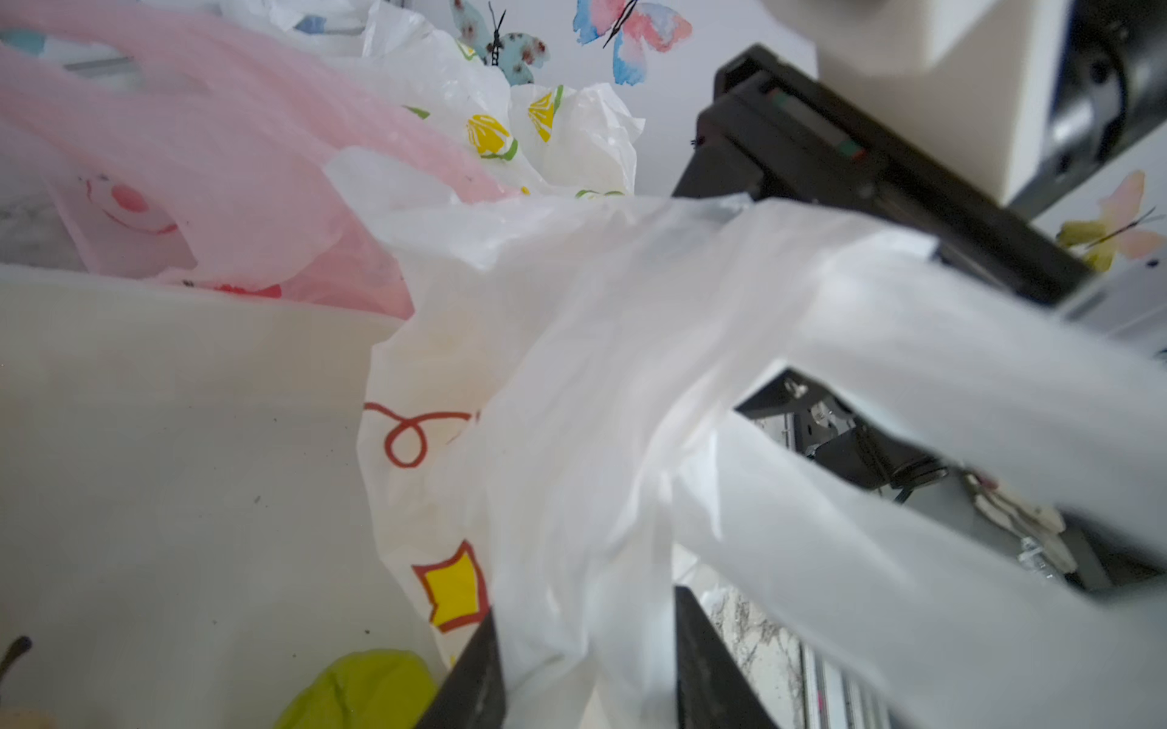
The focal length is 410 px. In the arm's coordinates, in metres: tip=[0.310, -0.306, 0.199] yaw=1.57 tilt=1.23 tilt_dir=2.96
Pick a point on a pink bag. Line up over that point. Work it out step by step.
Pink bag: at (204, 201)
Spot straight below the gripper: (437, 688)
Error right in the image ≈ -0.146 m
Error up in the image ≈ 0.129 m
Image right, in the arm's axes = (cos(yaw), sin(yaw)) = (cos(1.57), sin(1.57)) = (0.001, 1.000)
Image up, in the arm's axes = (-sin(yaw), cos(yaw)) = (-1.000, 0.001)
Move = error right * image right + error up * image up = -0.146 * (0.001, 1.000) + 0.129 * (-1.000, 0.001) = (-0.129, -0.146) m
New position = tip + move = (0.310, -0.306) + (-0.129, -0.146) = (0.181, -0.452) m
Length of the move = sqrt((-0.129)^2 + (-0.146)^2) = 0.195 m
Lined up before moving (within 0.02 m)? 0.195 >= 0.02, so no
